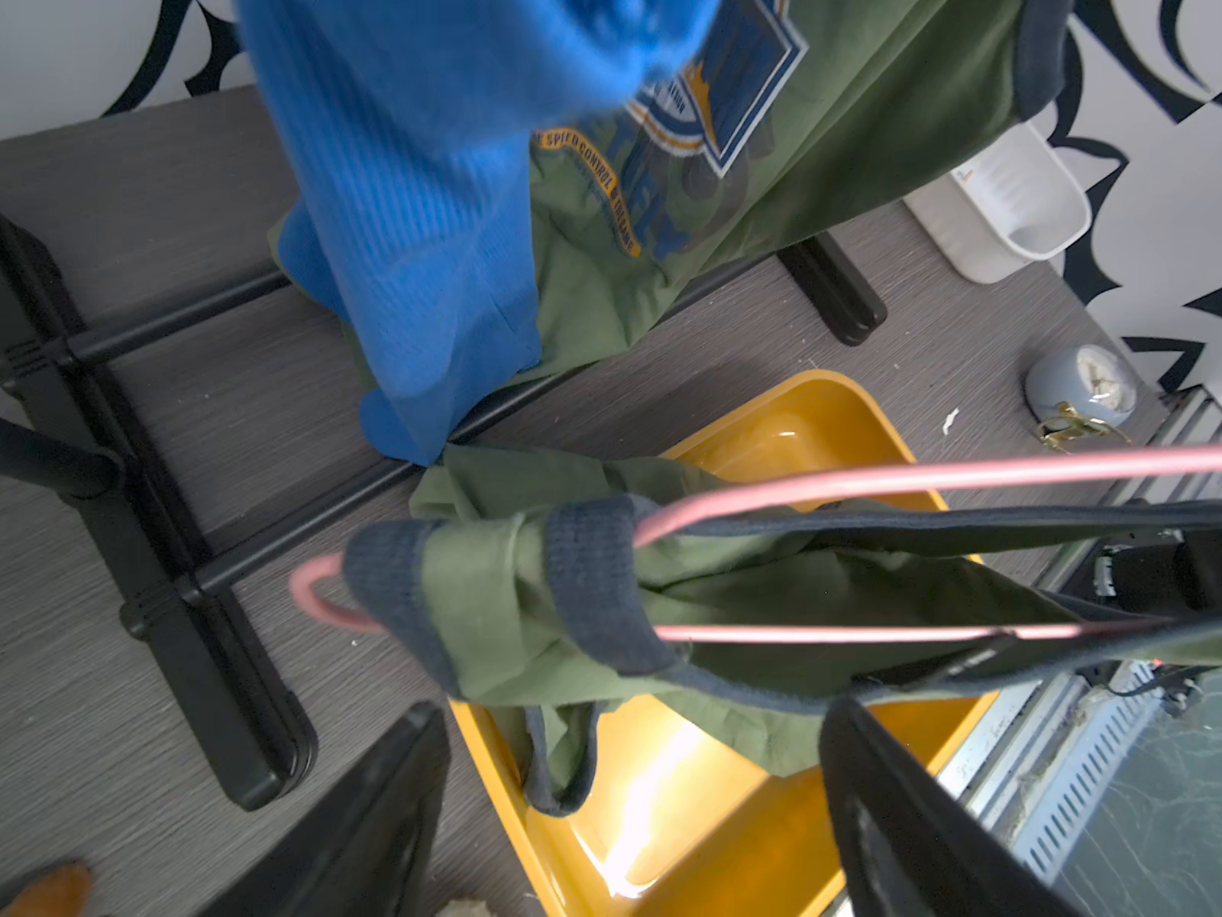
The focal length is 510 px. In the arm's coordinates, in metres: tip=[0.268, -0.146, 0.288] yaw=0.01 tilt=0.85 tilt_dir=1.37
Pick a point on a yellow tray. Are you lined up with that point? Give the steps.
Yellow tray: at (690, 835)
Going straight down, the gripper lands at: (534, 670)
Offset right in the picture ≈ 0.107 m
Offset up in the picture ≈ -0.096 m
Picture right, in the arm's axes = (cos(yaw), sin(yaw)) = (cos(0.01), sin(0.01)) = (1.000, 0.010)
Picture up, in the arm's axes = (-sin(yaw), cos(yaw)) = (-0.010, 1.000)
Move = offset right × picture right + offset up × picture up = 0.107 × (1.000, 0.010) + (-0.096) × (-0.010, 1.000) = (0.108, -0.095) m
New position = tip + move = (0.268, -0.146) + (0.108, -0.095) = (0.376, -0.241) m
Length of the move = √(0.108² + (-0.095)²) = 0.144 m
Lined up (within 0.02 m)? 0.144 ≥ 0.02, so no
